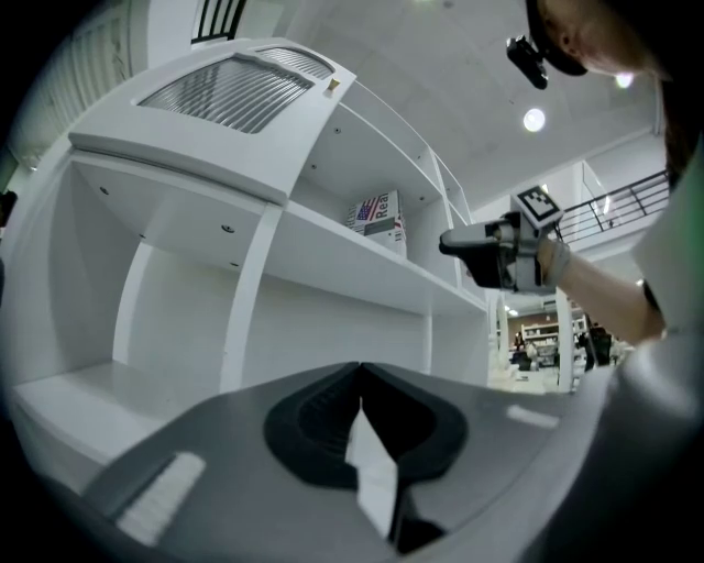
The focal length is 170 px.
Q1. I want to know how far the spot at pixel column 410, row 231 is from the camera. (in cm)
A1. 54.2 centimeters

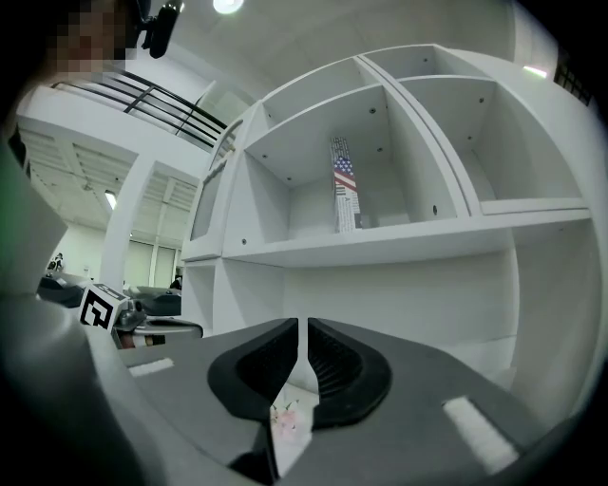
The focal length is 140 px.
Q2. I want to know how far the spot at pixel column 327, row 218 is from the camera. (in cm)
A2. 45.3 centimeters

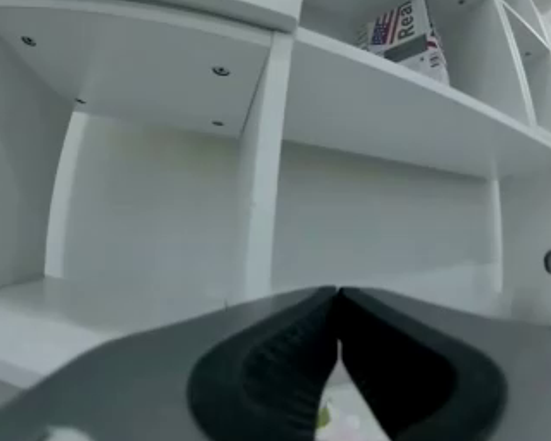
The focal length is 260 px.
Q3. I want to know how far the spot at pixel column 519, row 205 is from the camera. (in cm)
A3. 52.8 centimeters

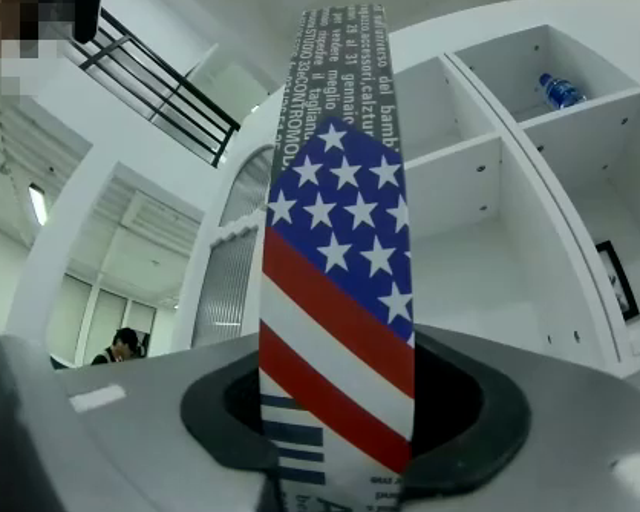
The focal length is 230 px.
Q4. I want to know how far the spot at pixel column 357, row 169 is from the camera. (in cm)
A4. 8.4 centimeters

